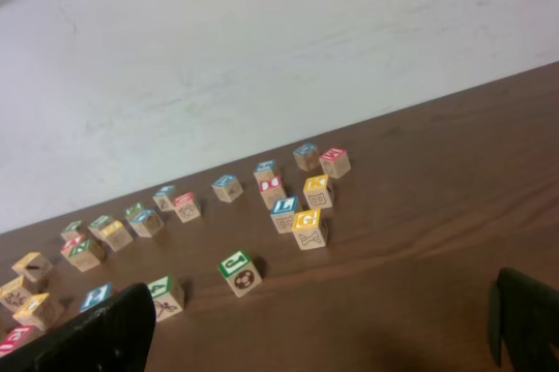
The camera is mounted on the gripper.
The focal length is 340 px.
Question: Can I get the width of the block at pixel (238, 270)?
a) 4.3cm b) 6.4cm c) 9.7cm d) 2.8cm
Answer: d

Question: Give me the range from the camera to the block at pixel (238, 270).
a) 32.8cm b) 63.4cm
Answer: a

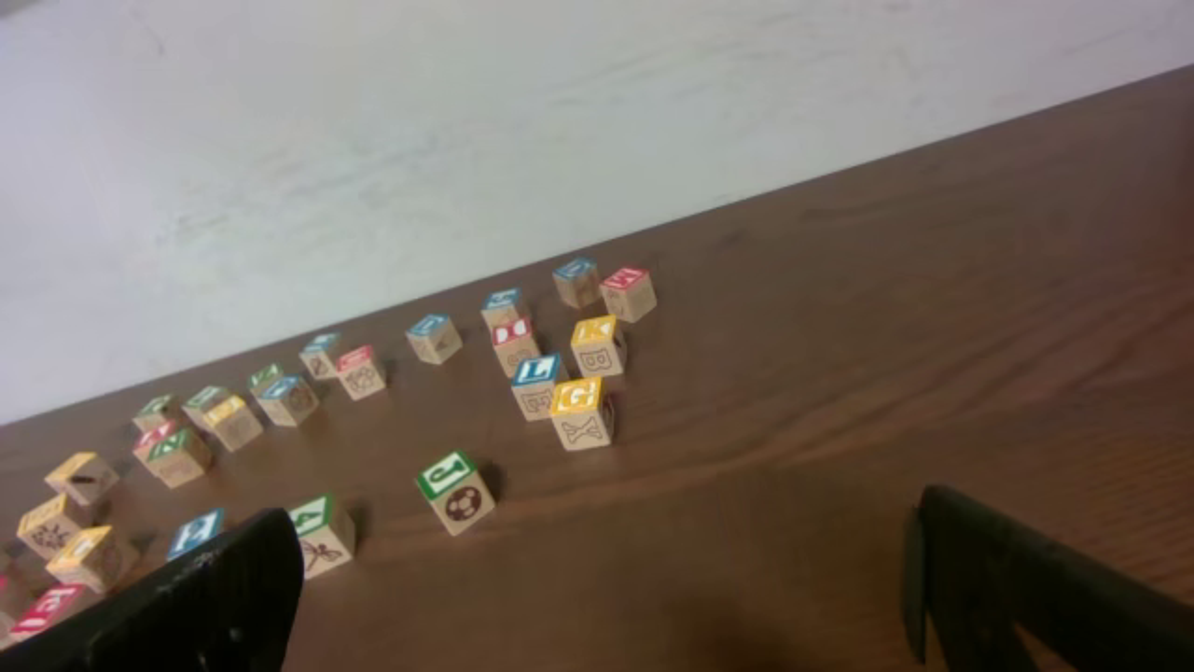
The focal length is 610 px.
Question: Give me the range from the camera to the block at pixel (454, 488).
a) 15.9cm b) 32.9cm c) 3.7cm d) 7.7cm
Answer: b

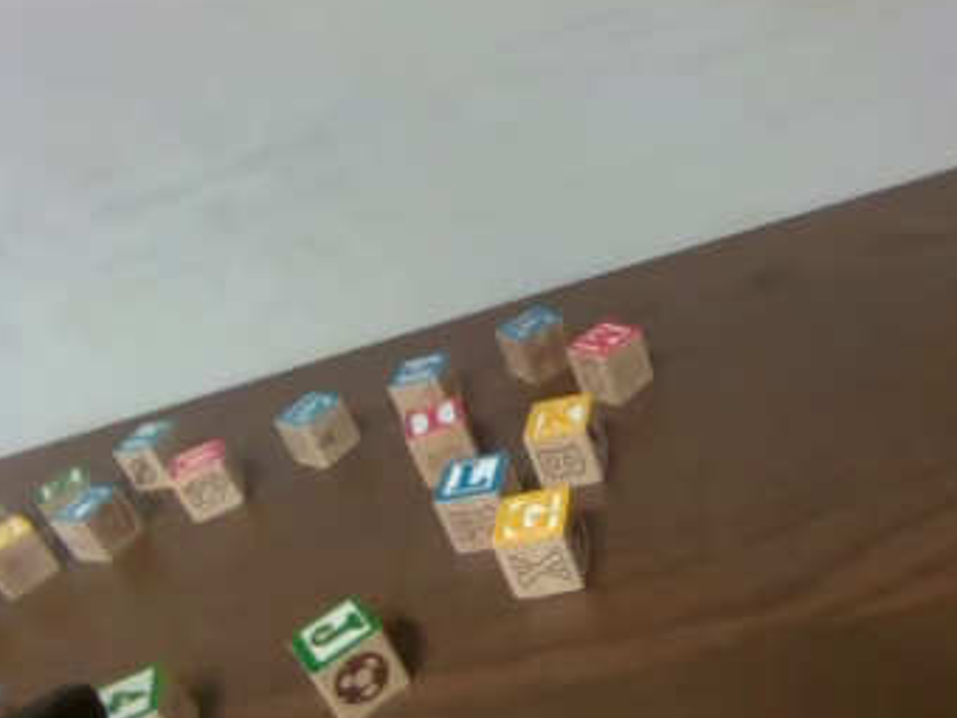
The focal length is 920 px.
Question: Give me the range from the camera to the block at pixel (341, 646).
a) 33.0cm b) 18.1cm c) 109.8cm d) 60.2cm
Answer: a

